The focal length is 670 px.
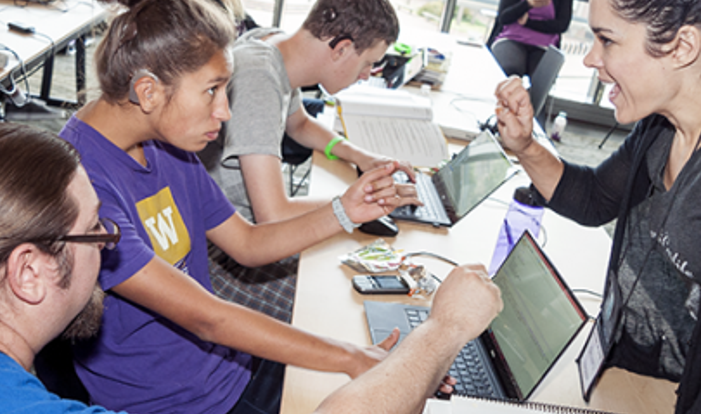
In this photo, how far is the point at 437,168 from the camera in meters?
2.30

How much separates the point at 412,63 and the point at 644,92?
79.8 inches

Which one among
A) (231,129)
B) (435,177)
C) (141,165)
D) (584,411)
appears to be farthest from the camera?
(435,177)

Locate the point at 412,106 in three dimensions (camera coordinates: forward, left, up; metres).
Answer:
(2.63, -0.24, 0.39)

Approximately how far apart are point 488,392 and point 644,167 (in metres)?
0.57

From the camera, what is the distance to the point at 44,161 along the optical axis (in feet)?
2.58

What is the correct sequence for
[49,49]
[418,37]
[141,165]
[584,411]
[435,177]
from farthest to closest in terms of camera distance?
[418,37]
[49,49]
[435,177]
[141,165]
[584,411]

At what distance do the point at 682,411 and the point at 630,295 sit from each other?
0.27 metres

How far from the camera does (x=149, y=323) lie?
51.0 inches

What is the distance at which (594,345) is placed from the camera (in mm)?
1200

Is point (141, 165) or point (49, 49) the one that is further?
point (49, 49)

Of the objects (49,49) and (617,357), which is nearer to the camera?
(617,357)

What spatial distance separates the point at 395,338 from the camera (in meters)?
1.30

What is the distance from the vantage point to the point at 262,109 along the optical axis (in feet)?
5.74

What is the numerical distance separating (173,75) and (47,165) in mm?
512

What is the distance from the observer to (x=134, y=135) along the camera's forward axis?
1.28m

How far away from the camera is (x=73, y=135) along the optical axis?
1221 millimetres

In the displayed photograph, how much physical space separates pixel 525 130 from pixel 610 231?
237cm

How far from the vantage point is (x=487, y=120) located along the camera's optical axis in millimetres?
2848

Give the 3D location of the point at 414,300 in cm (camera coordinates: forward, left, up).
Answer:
(151, -14, -21)

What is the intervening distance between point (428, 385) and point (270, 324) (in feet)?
1.10

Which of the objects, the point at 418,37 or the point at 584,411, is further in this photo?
the point at 418,37

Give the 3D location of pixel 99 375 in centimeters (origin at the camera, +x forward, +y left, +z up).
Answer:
(130, 50, -33)
